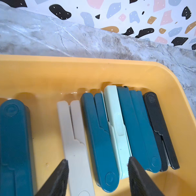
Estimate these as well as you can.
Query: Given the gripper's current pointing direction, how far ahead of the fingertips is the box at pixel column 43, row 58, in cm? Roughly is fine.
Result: Around 7 cm forward.
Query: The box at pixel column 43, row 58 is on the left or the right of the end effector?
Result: I'm going with left.
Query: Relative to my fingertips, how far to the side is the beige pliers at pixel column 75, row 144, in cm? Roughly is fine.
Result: Approximately 3 cm to the left.
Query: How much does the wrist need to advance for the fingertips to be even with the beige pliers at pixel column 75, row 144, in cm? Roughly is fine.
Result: It's 5 cm.
